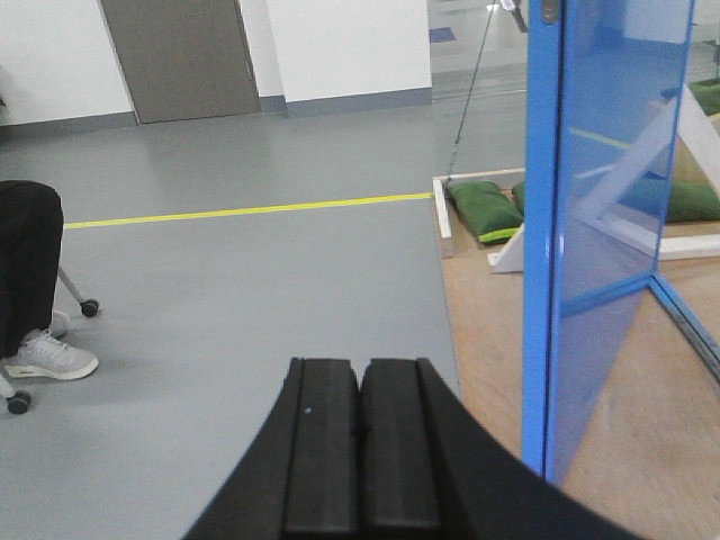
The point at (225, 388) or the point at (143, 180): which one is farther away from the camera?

The point at (143, 180) lies farther out.

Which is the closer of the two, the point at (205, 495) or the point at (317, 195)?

The point at (205, 495) is closer to the camera.

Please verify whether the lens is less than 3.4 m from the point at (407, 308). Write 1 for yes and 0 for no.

1

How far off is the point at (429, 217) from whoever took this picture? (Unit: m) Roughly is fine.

Maybe 2.3 m.

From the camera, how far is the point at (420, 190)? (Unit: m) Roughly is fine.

The camera is 2.5 m from the point at (420, 190).

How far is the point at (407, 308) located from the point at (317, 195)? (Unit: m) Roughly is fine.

It's about 1.1 m.

